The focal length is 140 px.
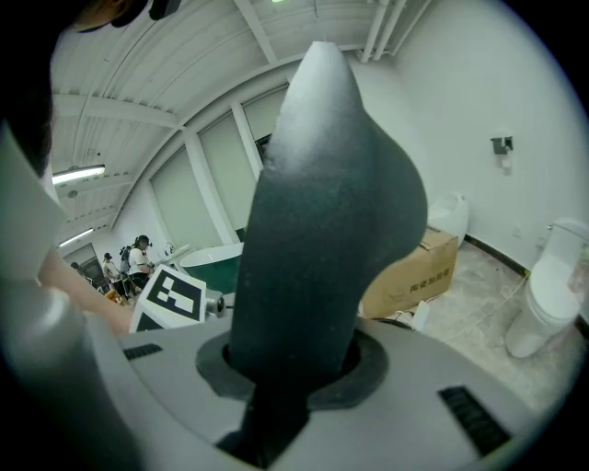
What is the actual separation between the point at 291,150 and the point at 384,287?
36.46 inches

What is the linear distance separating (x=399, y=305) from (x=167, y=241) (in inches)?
153.62

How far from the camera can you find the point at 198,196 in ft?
6.827

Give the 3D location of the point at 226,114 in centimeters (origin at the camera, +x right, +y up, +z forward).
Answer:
(-104.5, 185.4, 156.9)

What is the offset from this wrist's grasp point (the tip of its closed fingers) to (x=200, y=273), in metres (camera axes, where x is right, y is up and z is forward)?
(-1.244, -0.432, 1.470)

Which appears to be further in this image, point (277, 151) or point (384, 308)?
point (384, 308)

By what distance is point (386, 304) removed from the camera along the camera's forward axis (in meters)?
0.769

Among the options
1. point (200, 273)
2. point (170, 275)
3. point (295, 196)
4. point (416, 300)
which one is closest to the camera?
point (295, 196)

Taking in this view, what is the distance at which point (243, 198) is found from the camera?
2.018 metres

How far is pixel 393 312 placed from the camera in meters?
0.786

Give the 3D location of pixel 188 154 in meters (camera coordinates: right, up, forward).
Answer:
(-1.779, 1.368, 1.753)

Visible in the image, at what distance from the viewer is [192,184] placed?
6.635 feet

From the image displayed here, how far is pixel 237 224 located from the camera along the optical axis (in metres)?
2.201

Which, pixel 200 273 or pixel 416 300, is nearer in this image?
pixel 416 300

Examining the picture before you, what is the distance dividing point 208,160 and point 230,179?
565mm

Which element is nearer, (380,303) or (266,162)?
(266,162)

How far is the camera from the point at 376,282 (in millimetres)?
719

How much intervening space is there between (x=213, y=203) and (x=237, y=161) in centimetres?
76.7

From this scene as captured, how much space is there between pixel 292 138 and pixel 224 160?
7.919 feet

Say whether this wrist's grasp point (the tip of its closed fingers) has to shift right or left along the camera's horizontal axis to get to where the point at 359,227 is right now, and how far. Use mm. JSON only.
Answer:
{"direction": "right", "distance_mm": 33}

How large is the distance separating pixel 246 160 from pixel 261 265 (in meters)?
2.200

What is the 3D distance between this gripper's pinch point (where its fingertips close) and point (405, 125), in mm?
2214

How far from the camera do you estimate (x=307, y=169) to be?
5.1 cm

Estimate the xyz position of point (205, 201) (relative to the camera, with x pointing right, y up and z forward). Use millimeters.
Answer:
(-1467, 567, 1995)

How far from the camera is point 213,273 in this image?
1554 millimetres

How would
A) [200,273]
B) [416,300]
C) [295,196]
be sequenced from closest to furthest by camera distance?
[295,196] < [416,300] < [200,273]

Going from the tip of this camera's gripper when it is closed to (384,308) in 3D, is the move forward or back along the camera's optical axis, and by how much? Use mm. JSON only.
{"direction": "forward", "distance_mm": 677}
